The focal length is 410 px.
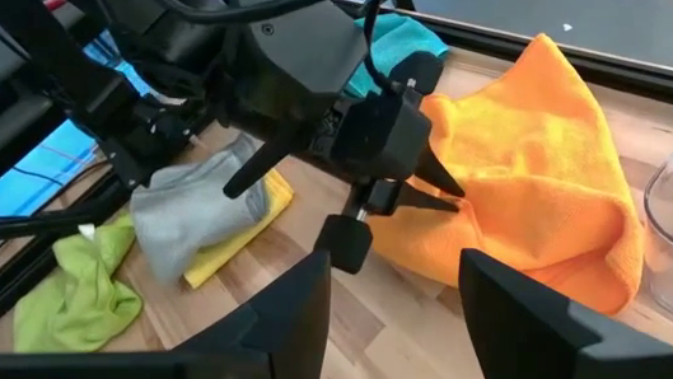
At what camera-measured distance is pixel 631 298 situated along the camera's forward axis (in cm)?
26.6

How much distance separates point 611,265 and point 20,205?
2.999 ft

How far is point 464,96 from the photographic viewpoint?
46.6cm

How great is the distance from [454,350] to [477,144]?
19.8 cm

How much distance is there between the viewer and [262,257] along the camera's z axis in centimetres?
46.2

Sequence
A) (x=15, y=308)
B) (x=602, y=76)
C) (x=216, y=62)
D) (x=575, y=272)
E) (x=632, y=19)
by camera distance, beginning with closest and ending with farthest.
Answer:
(x=216, y=62)
(x=575, y=272)
(x=602, y=76)
(x=15, y=308)
(x=632, y=19)

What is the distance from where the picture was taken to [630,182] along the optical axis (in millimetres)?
338

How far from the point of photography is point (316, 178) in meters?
0.498

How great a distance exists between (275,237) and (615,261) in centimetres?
32.9

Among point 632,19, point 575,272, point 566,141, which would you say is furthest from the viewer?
point 632,19

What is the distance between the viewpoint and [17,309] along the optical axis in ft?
1.871

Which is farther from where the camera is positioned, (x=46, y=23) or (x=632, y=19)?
(x=632, y=19)

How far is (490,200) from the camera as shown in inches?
14.04

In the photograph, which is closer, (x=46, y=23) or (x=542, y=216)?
(x=542, y=216)

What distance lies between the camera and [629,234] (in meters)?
0.273

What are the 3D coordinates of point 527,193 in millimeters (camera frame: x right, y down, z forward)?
(163, 4, 342)

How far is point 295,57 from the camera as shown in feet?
0.699

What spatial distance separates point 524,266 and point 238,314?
0.297 meters

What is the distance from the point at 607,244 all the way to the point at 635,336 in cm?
28.0

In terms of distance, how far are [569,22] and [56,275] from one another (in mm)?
1947

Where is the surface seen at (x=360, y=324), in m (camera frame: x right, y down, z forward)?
(0.022, 0.121, 0.367)

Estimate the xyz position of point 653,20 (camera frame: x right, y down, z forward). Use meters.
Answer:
(1.214, -0.648, 1.502)

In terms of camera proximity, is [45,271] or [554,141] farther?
[45,271]
